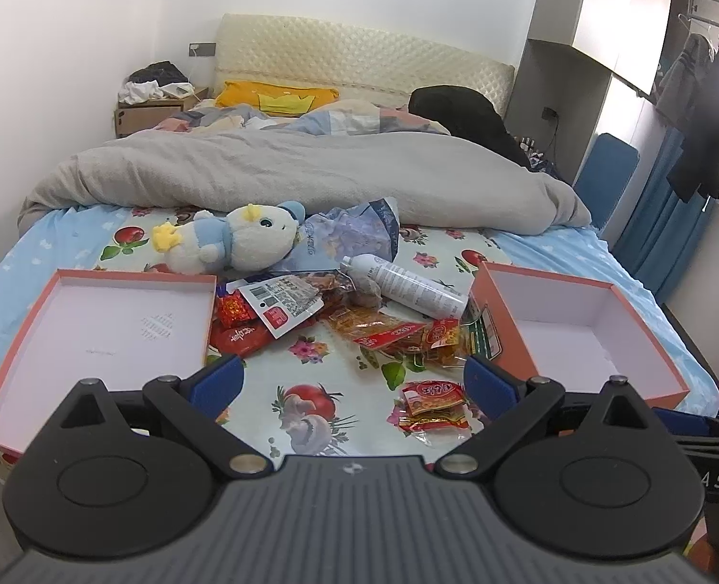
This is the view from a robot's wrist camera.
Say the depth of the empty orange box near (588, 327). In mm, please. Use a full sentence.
The camera is separated from the empty orange box near (588, 327) by 668 millimetres.
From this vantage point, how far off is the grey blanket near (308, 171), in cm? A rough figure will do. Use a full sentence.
From the viewpoint of this photo, the grey blanket near (308, 171) is 82 centimetres away.
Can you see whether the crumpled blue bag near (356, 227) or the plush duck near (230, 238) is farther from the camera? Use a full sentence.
When the crumpled blue bag near (356, 227) and the plush duck near (230, 238) are compared by camera distance, the farther is the crumpled blue bag.
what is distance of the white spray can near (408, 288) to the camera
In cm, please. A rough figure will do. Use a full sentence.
Measured from the camera, the white spray can near (408, 288) is 60 centimetres away.
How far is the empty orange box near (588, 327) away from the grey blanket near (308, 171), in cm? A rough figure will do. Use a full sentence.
A string stretched from the empty orange box near (588, 327) to the grey blanket near (308, 171) would measure 75 centimetres.
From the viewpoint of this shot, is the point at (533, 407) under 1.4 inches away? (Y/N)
N
